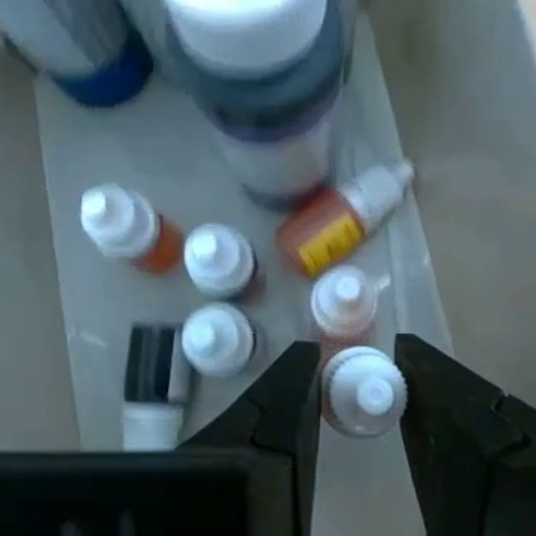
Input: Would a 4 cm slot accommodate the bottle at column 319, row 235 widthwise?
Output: yes
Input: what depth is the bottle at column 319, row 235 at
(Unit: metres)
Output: 0.145
